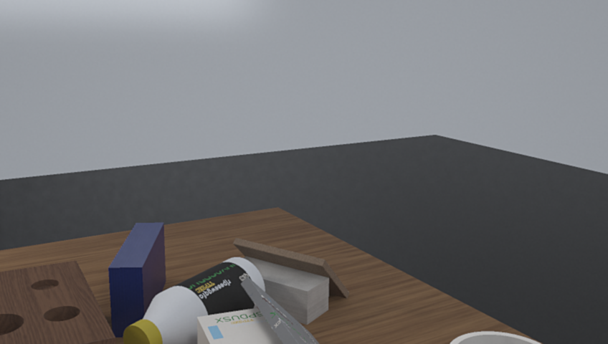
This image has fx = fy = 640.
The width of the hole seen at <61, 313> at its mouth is 2.6 cm.
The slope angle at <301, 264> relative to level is 46 deg.
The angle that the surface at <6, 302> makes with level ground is 0 deg.
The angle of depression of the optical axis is 13 deg.
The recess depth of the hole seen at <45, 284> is 0.6 cm.
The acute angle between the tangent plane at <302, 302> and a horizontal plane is 90 deg.
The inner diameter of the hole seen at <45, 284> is 2.2 cm.
